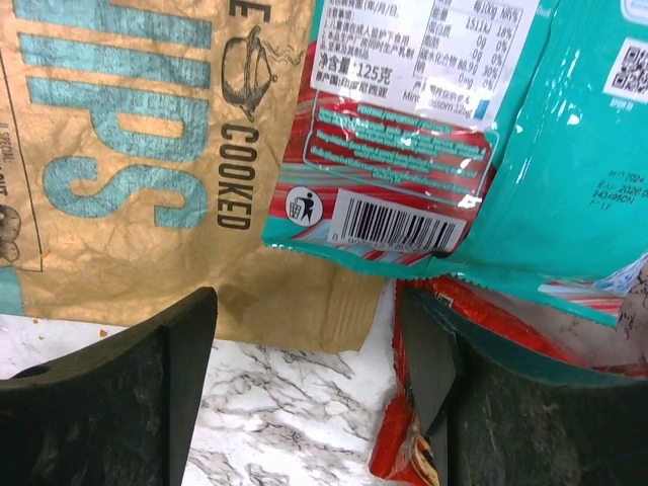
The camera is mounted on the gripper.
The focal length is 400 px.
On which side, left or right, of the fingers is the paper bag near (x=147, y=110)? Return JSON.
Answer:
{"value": "left"}
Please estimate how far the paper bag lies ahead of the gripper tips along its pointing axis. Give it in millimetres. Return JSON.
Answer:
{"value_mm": 34}
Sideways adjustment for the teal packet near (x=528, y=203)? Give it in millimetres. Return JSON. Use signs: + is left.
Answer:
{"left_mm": -63}
